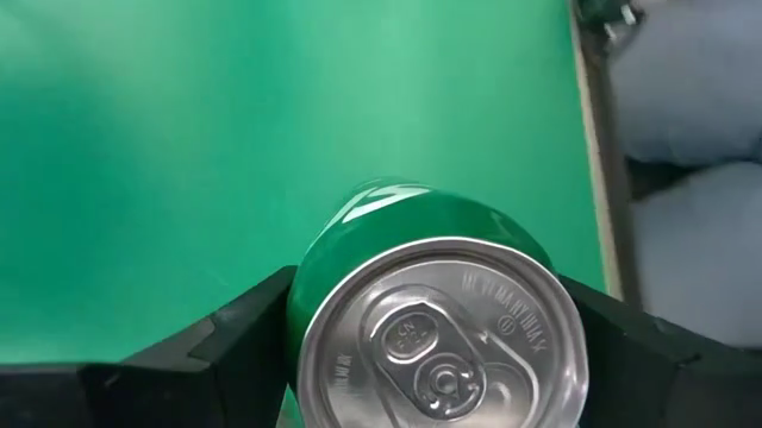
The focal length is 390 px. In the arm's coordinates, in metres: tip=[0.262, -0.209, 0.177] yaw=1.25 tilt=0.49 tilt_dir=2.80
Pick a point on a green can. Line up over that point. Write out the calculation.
Green can: pixel (437, 337)
Spot straight below the gripper: (420, 284)
Gap right in the image ≈ -0.001 m
Gap up in the image ≈ -0.008 m
Image right, in the arm's axes = (cos(yaw), sin(yaw)) = (cos(1.25), sin(1.25)) = (0.315, 0.949)
Image up, in the arm's axes = (-sin(yaw), cos(yaw)) = (-0.949, 0.315)
Move = gap right × image right + gap up × image up = -0.001 × (0.315, 0.949) + (-0.008) × (-0.949, 0.315) = (0.007, -0.003) m
Goal = tip + move = (0.262, -0.209) + (0.007, -0.003) = (0.269, -0.212) m
Distance to move = √(0.007² + (-0.003)²) = 0.008 m
Already lined up (within 0.02 m)? 0.008 < 0.02, so yes
